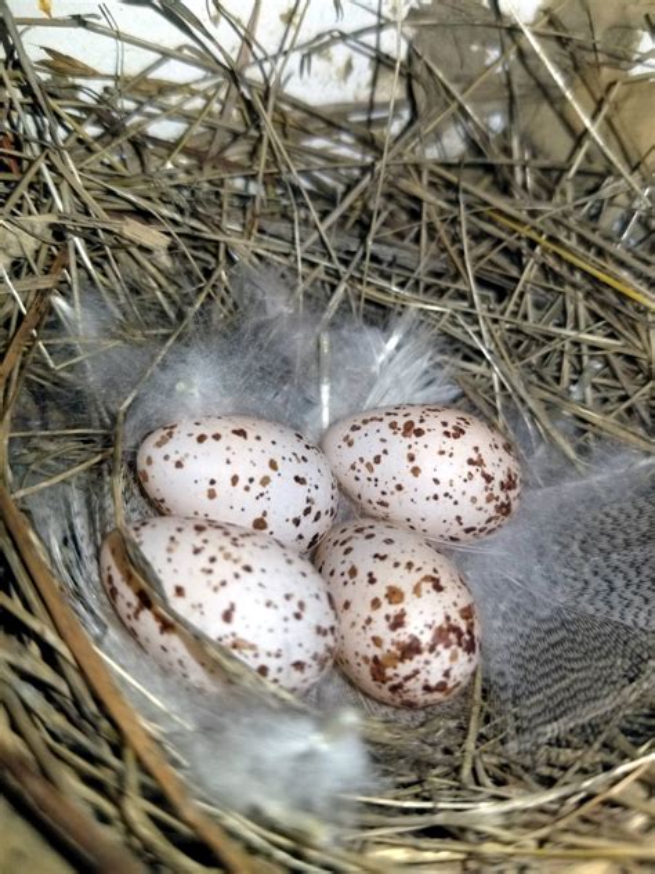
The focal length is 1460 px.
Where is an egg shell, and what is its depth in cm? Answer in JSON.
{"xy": [228, 599], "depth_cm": 11.2}
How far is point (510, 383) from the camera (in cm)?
13.7
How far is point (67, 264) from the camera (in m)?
0.130
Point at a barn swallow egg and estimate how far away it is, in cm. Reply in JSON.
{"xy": [241, 477], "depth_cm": 12.2}
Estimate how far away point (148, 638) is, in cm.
11.2
